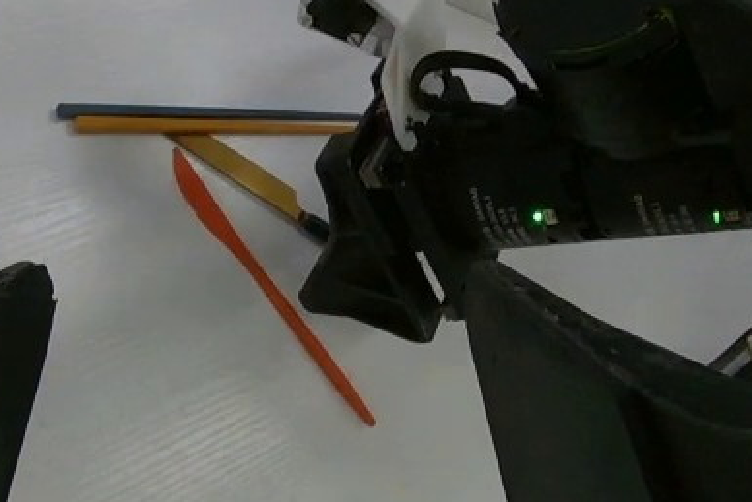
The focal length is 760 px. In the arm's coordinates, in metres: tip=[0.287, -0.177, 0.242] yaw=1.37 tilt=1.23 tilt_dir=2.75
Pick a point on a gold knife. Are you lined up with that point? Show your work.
Gold knife: at (214, 152)
Where the gripper would land, going straight down: (24, 356)
Offset right in the picture ≈ 0.089 m
Offset up in the picture ≈ 0.113 m
Picture right, in the arm's axes = (cos(yaw), sin(yaw)) = (cos(1.37), sin(1.37)) = (0.199, 0.980)
Picture up, in the arm's axes = (-sin(yaw), cos(yaw)) = (-0.980, 0.199)
Move = offset right * picture right + offset up * picture up = 0.089 * (0.199, 0.980) + 0.113 * (-0.980, 0.199) = (-0.093, 0.110) m
New position = tip + move = (0.287, -0.177) + (-0.093, 0.110) = (0.194, -0.067) m
Distance to move = sqrt((-0.093)^2 + 0.110^2) = 0.144 m
Lined up (within 0.02 m)? 0.144 >= 0.02, so no
